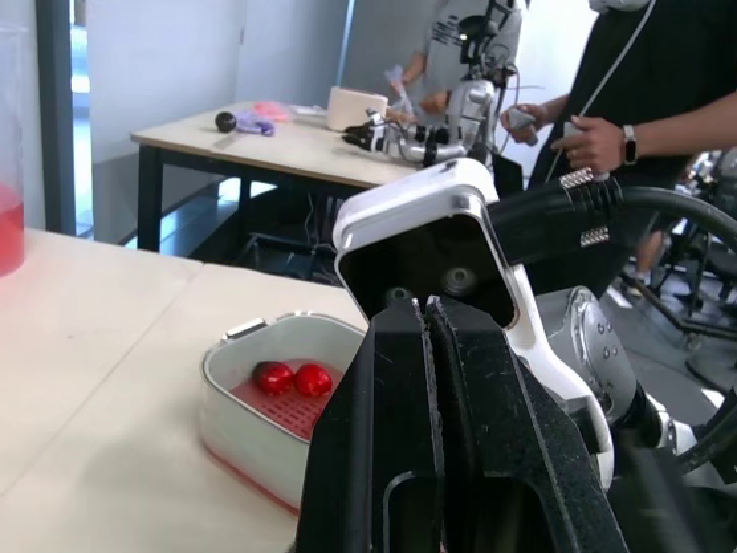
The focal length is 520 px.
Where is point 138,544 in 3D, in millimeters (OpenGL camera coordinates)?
(-140, -163, -316)

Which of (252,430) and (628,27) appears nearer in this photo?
(252,430)

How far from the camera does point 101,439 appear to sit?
1.264 ft

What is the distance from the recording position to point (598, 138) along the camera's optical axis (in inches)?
34.57

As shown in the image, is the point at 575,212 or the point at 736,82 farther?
the point at 736,82

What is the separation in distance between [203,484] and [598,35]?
105.1cm

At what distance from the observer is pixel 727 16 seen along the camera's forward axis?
876 millimetres

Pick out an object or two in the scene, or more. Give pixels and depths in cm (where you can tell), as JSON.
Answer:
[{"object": "white basin", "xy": [248, 427], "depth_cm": 34.2}, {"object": "red colander", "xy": [310, 417]}]

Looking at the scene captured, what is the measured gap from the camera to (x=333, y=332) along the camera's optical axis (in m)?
0.47

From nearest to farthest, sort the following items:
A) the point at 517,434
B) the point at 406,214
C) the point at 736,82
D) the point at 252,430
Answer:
the point at 517,434 → the point at 406,214 → the point at 252,430 → the point at 736,82

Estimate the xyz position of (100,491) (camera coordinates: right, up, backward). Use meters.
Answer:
(-0.178, -0.142, -0.345)

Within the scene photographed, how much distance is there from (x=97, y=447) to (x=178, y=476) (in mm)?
67

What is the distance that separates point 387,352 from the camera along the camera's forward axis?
73 millimetres

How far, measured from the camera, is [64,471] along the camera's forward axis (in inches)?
13.95

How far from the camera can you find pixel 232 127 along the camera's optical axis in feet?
5.07

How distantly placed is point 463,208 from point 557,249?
0.099ft

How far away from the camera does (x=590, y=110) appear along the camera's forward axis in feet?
3.35

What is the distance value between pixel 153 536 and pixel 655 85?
103.7 centimetres
